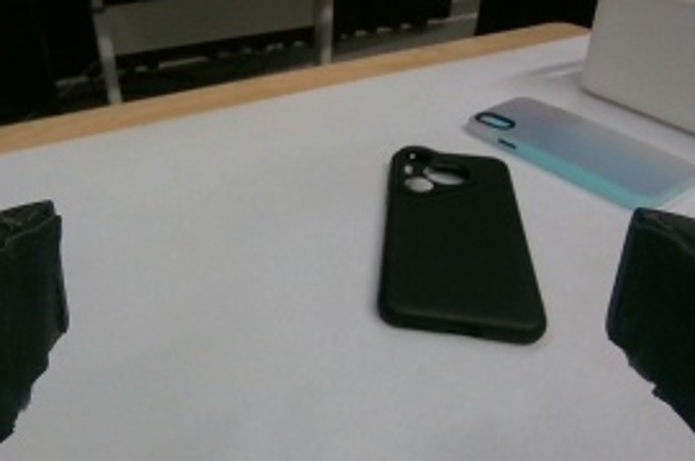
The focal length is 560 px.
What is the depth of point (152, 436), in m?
0.21
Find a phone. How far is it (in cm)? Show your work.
Pixel: (637, 175)
Edges: (484, 112), (680, 193)
Size in the image = sqrt((680 - 484)^2 + (193 - 112)^2) = 212 px
True size ≈ 14.1 cm
Depth = focal length * true size / size in the image = 560 * 14.1 / 212 = 37.2 cm
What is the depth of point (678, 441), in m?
0.21
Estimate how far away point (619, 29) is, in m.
0.44
